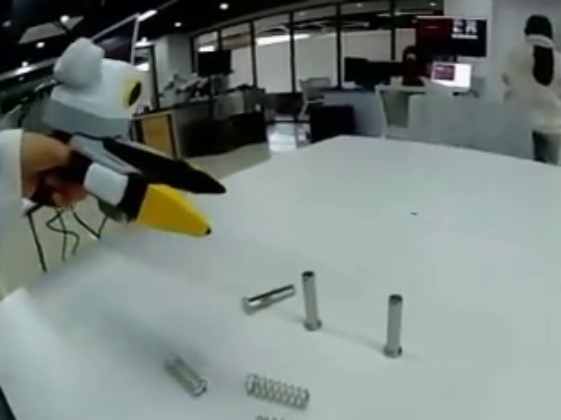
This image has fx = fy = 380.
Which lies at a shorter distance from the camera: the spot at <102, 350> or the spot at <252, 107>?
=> spot at <102, 350>
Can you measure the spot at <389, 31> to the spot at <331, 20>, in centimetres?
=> 95.4
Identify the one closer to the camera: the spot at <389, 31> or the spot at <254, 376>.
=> spot at <254, 376>
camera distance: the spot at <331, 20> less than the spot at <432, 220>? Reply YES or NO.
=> NO
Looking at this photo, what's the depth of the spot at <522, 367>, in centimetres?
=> 25.0
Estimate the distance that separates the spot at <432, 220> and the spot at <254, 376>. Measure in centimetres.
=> 39.1
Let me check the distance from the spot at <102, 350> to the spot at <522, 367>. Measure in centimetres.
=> 41.6
